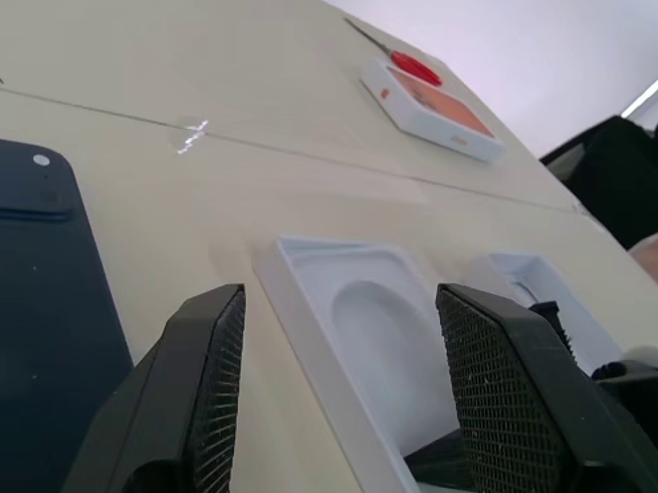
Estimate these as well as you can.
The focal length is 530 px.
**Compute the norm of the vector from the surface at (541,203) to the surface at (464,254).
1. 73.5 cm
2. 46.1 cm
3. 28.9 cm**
3

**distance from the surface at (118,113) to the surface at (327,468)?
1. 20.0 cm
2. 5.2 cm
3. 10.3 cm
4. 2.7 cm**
1

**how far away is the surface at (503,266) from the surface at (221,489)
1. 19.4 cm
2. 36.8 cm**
2

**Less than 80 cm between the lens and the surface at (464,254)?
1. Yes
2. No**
1

